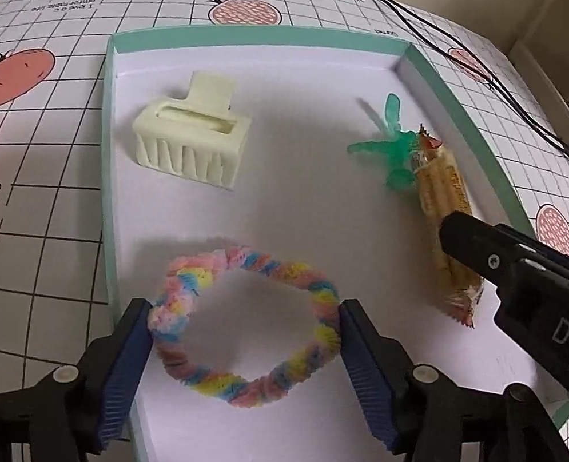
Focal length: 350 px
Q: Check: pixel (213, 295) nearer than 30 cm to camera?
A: yes
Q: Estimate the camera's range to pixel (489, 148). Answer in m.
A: approx. 0.206 m
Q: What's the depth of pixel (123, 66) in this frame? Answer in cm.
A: approx. 18.9 cm
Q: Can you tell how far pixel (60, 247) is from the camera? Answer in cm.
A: approx. 14.1 cm
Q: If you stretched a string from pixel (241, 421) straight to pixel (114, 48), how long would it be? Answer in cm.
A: approx. 21.4 cm
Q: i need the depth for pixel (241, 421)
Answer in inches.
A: approx. 5.0 in
